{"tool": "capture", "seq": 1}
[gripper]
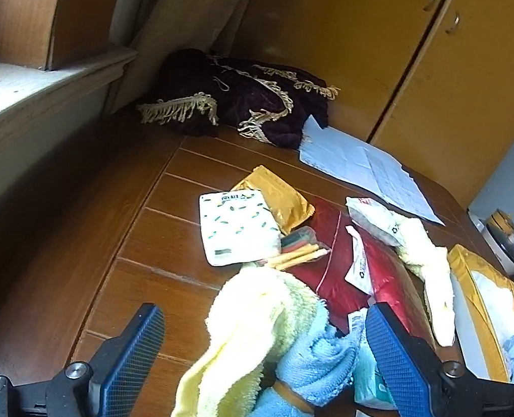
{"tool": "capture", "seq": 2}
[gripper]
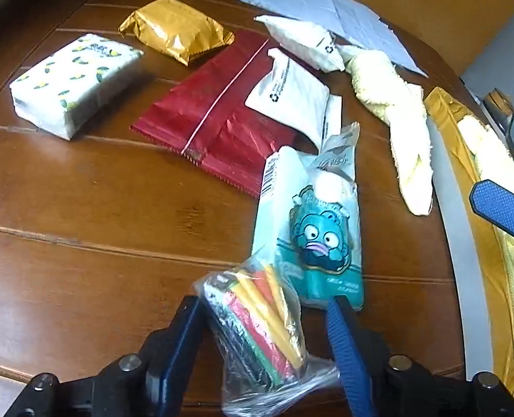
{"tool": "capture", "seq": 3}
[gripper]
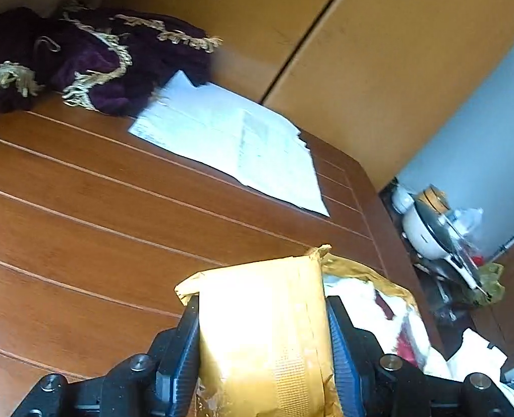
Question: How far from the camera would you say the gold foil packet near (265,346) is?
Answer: 94 millimeters.

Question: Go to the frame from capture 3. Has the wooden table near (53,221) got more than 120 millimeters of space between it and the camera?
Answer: Yes.

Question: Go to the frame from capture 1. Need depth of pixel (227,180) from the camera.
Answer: 345 millimeters.

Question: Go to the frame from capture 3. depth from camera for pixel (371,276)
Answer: 333 millimeters.

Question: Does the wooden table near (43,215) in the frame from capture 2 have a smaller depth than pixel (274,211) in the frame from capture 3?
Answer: Yes.

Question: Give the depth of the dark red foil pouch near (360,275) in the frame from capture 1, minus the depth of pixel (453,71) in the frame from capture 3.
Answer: -331 millimeters.

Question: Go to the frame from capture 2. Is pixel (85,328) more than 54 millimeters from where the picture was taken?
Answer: Yes.

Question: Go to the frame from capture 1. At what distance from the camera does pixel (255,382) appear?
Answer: 131 millimeters.

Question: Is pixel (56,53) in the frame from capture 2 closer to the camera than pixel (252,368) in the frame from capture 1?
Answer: No.

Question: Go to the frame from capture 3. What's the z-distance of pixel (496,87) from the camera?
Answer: 1169 millimeters.

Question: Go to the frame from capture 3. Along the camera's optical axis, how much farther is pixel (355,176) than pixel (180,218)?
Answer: 350 millimeters.

